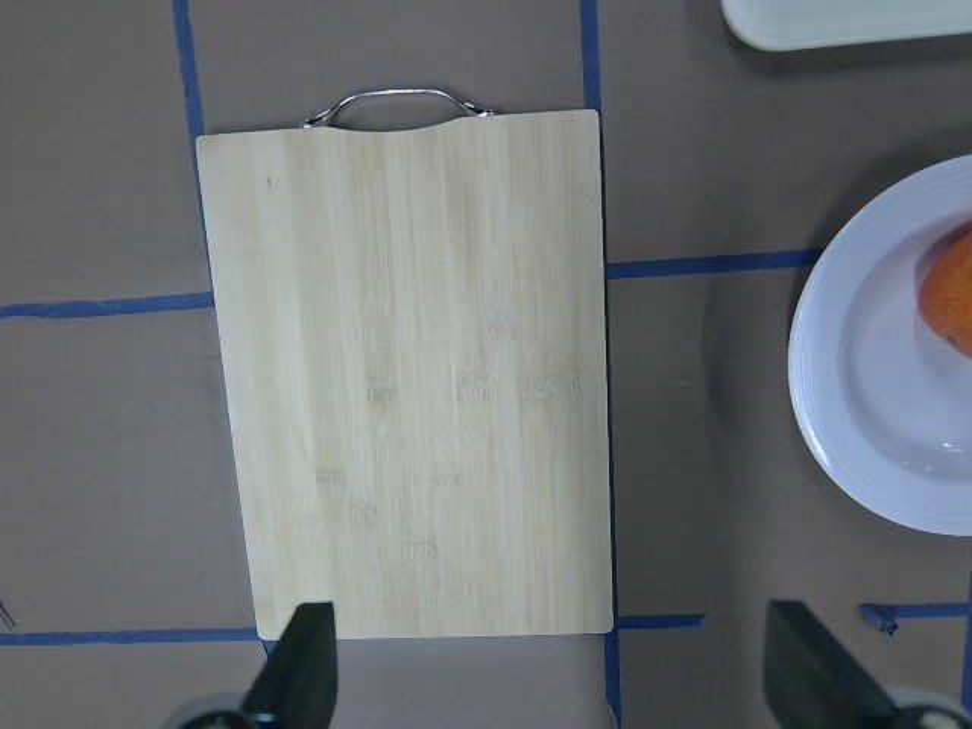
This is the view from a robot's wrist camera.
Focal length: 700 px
How do I reposition the tool tip sideways and up or down so it's aimed at the orange (millimetres)? No need to be exact.
Answer: Right: 235mm, up: 77mm
Does the TCP fall short of the orange after 400mm along its heading?
Answer: Nope
